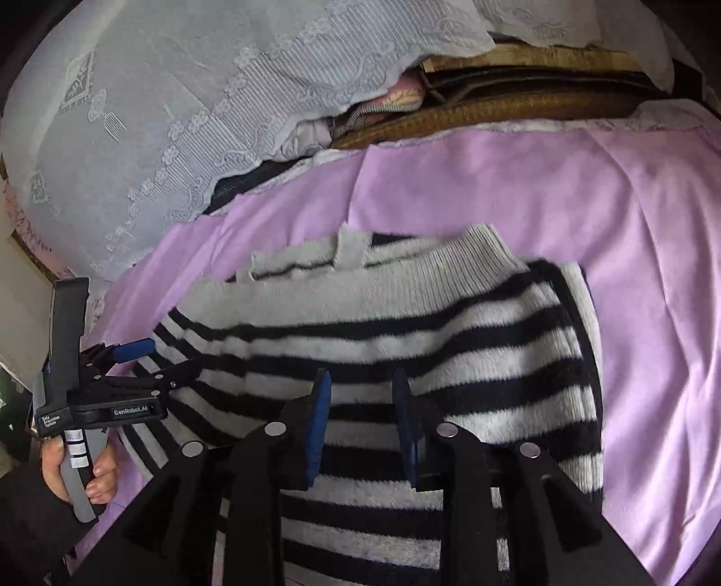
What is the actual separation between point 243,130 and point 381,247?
0.400 meters

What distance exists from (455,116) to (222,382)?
43.5 cm

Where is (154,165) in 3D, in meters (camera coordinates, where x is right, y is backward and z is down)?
(-0.461, -0.422, -0.317)

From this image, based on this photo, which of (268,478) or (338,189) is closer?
(268,478)

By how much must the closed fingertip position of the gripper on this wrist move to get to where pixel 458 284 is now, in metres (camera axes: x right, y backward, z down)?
(0.055, -0.027, -0.051)

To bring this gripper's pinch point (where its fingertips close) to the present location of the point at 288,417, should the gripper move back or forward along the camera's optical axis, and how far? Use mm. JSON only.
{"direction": "back", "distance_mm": 42}

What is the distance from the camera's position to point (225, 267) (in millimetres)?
322

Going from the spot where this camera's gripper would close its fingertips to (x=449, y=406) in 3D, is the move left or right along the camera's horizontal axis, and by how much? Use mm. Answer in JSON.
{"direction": "right", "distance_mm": 37}

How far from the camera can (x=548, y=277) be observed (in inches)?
4.79

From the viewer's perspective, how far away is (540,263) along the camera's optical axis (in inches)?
5.13

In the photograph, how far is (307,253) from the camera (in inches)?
9.82

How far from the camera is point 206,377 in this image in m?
0.193

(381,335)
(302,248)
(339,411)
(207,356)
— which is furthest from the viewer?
(302,248)

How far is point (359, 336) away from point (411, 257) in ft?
0.229

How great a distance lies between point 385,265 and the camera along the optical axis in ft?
0.643

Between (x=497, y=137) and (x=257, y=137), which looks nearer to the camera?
(x=497, y=137)

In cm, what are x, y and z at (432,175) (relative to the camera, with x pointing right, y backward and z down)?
(6.2, -22.3, -12.0)

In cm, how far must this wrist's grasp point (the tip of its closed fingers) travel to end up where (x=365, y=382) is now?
1.4

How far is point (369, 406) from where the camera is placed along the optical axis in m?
0.135

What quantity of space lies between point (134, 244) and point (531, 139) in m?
0.943

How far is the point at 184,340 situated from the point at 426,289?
246mm

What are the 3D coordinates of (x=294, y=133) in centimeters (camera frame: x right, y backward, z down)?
(-11.9, -39.7, -30.0)

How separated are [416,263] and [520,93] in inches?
14.18

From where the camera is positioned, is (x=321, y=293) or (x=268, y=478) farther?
(x=321, y=293)

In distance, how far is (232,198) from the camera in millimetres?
517

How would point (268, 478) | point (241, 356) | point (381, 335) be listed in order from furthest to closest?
point (241, 356), point (381, 335), point (268, 478)

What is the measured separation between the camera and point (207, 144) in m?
0.406
